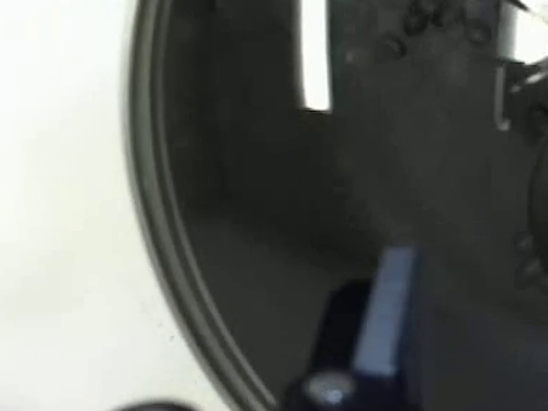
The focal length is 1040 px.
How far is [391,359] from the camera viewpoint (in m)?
0.124

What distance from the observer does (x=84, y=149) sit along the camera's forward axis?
0.394 meters

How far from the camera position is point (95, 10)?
373 mm

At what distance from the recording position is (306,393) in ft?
0.381

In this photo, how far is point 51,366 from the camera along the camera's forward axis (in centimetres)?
43.6

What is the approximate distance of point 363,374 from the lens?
0.118 m

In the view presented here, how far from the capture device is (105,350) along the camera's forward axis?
426mm

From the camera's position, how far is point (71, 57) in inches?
15.06
